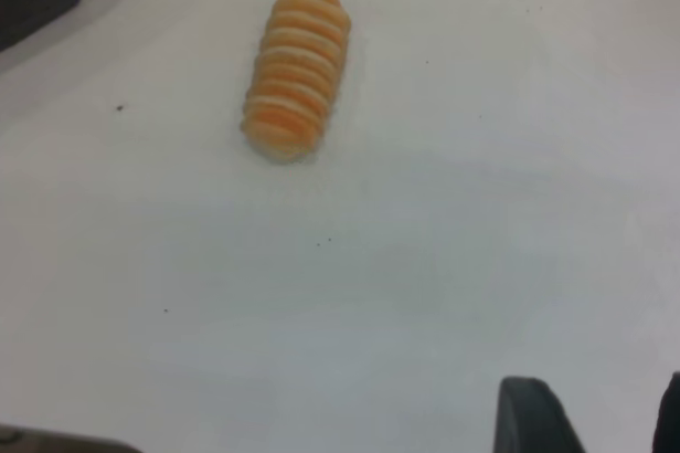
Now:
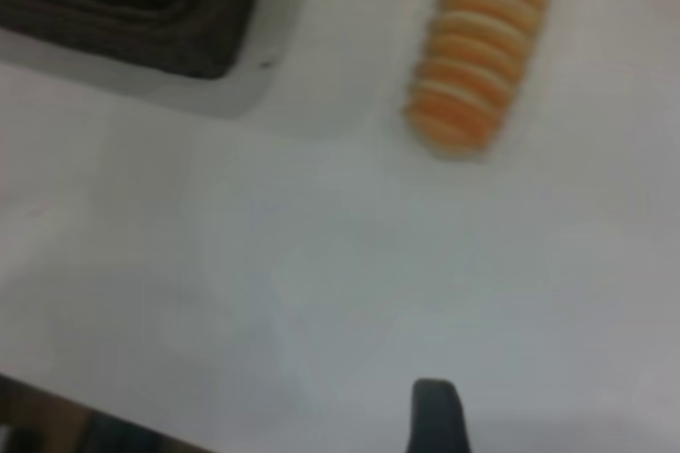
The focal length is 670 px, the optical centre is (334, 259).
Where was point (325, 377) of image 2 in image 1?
[198, 352]
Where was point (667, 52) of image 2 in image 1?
[442, 77]
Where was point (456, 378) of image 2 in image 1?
[314, 334]
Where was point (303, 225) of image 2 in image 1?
[165, 229]
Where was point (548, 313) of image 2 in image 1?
[382, 271]
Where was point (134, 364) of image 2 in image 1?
[7, 370]
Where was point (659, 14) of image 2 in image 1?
[432, 52]
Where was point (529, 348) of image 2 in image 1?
[371, 301]
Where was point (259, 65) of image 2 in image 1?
[114, 107]
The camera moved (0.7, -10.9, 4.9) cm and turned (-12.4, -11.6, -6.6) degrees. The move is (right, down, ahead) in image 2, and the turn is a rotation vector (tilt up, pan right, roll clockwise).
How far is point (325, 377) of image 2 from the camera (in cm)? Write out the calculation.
In image 1: (198, 352)
Lens distortion: small
With the camera's turn undone = (198, 352) rotated by (12.4, 11.6, 6.6) degrees = (335, 198)
Disparity in y = 198 - 377 = -179 px
Pixels from centre = 198 - 259 = -61 px
Depth = (focal length * move down - pixels from centre * move ahead) / disparity = (670 * (-10.9) - (-61) * 4.9) / (-179) = (-7303 - (-298.9)) / (-179) = -7004.1 / (-179) = 39.1 cm
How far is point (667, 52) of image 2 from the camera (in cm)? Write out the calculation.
In image 1: (442, 77)
Lens distortion: small
With the camera's turn undone = (442, 77) rotated by (12.4, 11.6, 6.6) degrees = (638, -84)
Disparity in y = -84 - 52 = -136 px
Pixels from centre = -84 - 259 = -343 px
Depth = (focal length * move down - pixels from centre * move ahead) / disparity = (670 * (-10.9) - (-343) * 4.9) / (-136) = (-7303 - (-1680.7)) / (-136) = -5622.3 / (-136) = 41.3 cm
